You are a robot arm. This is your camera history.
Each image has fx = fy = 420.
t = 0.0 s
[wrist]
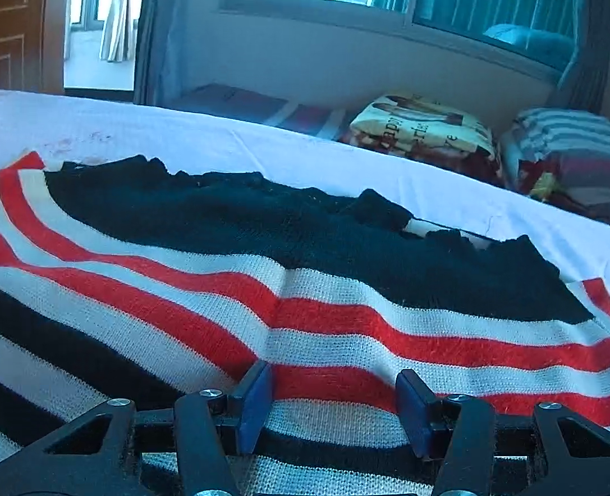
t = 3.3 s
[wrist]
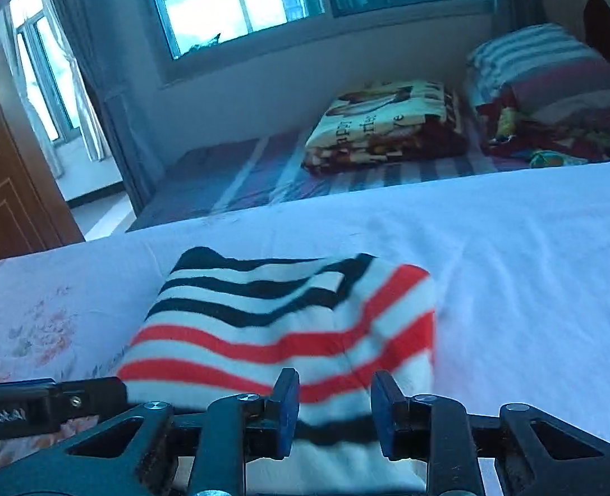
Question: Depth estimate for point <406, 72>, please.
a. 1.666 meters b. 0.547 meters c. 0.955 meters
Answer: a. 1.666 meters

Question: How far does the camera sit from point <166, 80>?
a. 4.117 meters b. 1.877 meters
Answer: b. 1.877 meters

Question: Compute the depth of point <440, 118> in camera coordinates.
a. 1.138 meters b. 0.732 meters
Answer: a. 1.138 meters

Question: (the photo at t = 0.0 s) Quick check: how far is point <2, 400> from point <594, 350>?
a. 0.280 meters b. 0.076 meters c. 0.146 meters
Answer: a. 0.280 meters

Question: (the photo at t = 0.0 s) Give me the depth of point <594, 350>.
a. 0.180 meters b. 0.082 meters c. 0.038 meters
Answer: a. 0.180 meters

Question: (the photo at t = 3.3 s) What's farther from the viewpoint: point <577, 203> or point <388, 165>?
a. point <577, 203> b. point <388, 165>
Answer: b. point <388, 165>

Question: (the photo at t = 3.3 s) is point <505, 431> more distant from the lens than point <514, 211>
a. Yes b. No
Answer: b. No

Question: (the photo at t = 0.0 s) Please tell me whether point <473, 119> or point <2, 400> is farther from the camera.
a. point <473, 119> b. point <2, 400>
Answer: a. point <473, 119>

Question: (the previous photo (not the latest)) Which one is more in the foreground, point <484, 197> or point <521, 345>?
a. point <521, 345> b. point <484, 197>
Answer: a. point <521, 345>

